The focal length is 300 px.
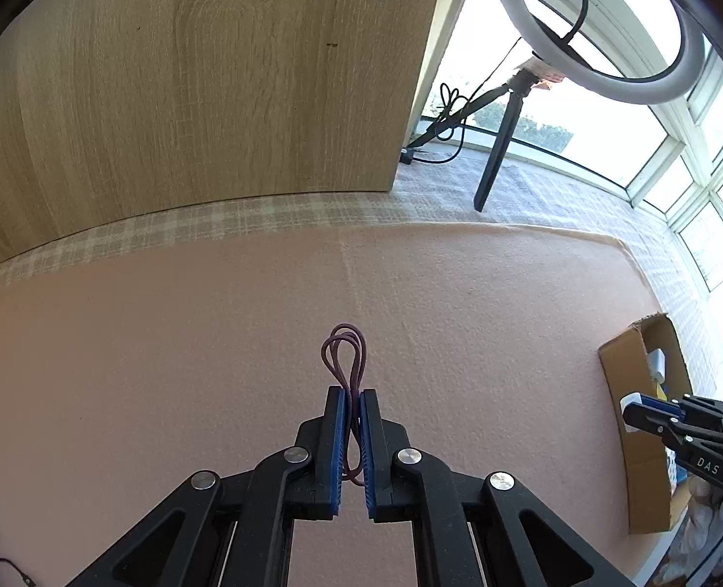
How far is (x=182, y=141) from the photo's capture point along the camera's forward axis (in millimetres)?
219

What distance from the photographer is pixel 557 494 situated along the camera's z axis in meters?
0.19

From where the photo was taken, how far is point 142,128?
0.623ft

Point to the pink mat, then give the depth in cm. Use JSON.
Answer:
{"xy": [204, 354], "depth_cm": 20.0}

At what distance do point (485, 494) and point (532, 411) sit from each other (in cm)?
22.2

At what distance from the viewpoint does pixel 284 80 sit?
21.2 cm

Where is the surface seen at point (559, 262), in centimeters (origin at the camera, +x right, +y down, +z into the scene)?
(27.8, -4.9, 35.7)

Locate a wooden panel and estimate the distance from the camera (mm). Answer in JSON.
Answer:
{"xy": [179, 107], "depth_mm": 193}

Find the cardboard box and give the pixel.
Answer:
(643, 471)

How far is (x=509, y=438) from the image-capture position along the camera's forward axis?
0.21 metres

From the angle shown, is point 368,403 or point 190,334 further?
point 190,334

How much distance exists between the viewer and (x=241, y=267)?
0.25 metres

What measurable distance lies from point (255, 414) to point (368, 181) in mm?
264

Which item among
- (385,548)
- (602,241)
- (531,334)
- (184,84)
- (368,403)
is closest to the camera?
(368,403)

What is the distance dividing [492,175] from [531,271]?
0.13m

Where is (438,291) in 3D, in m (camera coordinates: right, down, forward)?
(0.072, -0.002, 0.276)

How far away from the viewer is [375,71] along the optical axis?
0.736ft

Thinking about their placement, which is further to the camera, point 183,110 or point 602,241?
point 602,241

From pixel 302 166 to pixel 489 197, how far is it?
0.887 ft

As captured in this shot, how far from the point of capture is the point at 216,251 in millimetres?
249
